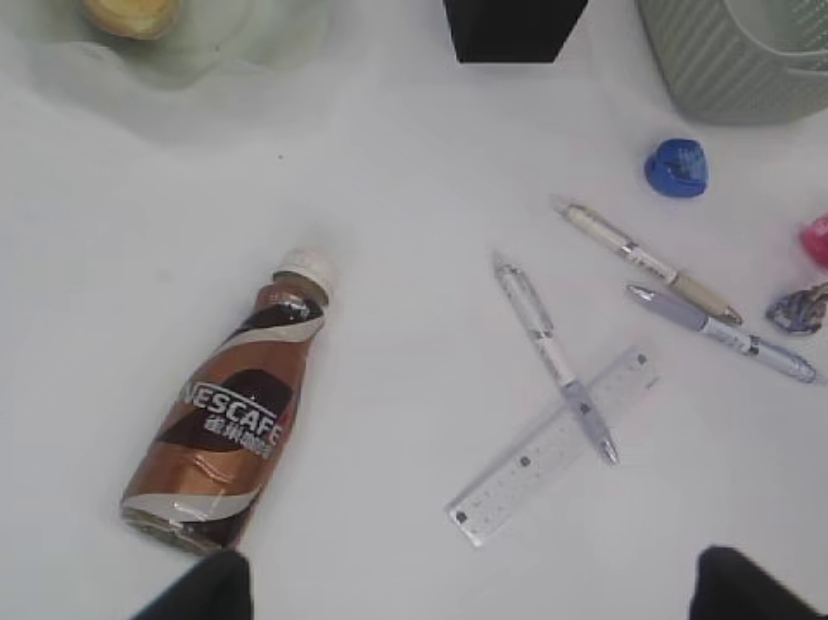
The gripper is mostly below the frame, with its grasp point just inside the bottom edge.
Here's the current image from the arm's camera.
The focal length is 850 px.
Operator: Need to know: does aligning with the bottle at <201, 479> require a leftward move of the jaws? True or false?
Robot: True.
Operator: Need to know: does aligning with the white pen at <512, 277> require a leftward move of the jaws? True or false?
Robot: False.
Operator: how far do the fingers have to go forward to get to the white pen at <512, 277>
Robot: Around 40.9 cm.
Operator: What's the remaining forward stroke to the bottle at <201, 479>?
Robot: Around 24.5 cm.
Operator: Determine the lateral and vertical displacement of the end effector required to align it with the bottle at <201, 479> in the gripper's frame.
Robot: Left by 12.1 cm, then down by 10.6 cm.
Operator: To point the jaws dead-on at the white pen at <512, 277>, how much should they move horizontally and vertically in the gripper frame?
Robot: Right by 2.8 cm, then down by 5.2 cm.
